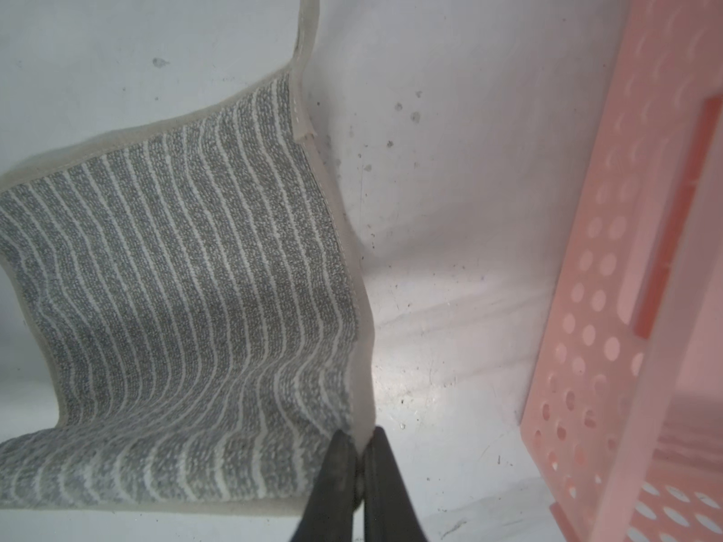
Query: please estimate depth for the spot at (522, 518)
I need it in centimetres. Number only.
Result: 19.0
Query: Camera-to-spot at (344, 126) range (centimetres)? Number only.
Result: 16.6
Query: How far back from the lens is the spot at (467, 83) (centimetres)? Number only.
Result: 15.8
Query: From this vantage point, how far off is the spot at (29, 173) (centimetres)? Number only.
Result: 18.2
